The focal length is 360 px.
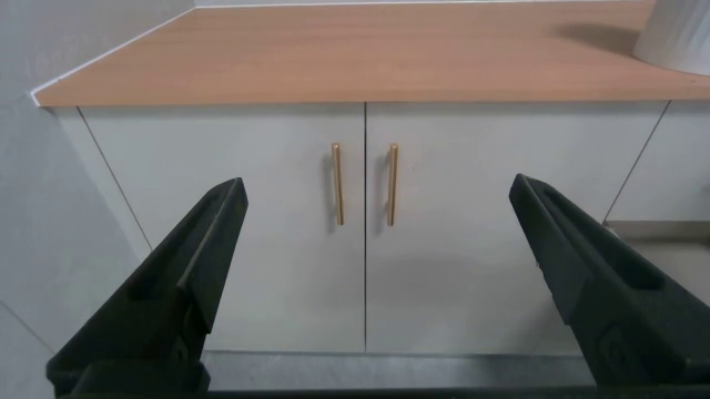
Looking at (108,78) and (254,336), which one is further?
(254,336)

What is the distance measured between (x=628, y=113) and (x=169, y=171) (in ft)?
2.156

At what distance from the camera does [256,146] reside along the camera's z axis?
523 mm

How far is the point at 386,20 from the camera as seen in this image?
77.7cm

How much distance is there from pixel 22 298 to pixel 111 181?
0.198 m

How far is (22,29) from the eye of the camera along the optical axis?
0.460 metres

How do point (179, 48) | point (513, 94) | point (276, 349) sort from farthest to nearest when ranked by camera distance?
point (276, 349) > point (179, 48) > point (513, 94)

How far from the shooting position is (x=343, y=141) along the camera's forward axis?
0.513 metres

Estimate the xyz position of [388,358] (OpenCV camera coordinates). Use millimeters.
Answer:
(98, 441, 1015)

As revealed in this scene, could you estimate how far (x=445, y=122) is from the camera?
48.9cm

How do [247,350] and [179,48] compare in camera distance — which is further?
[247,350]

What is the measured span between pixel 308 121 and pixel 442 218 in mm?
277

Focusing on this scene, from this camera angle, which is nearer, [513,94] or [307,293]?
[513,94]

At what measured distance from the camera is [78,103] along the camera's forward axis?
0.473 m

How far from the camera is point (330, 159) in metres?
0.533

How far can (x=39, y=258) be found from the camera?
480mm

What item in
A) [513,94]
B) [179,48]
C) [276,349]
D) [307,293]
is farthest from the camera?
[276,349]

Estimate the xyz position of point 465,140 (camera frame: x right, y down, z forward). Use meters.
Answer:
(0.156, -0.086, 0.508)

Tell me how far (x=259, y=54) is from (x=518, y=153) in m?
0.430

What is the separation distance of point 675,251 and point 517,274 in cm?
28.1

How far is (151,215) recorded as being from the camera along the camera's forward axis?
0.618 meters

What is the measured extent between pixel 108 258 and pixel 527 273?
30.01 inches

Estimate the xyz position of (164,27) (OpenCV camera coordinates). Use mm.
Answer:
(-396, -365, 754)
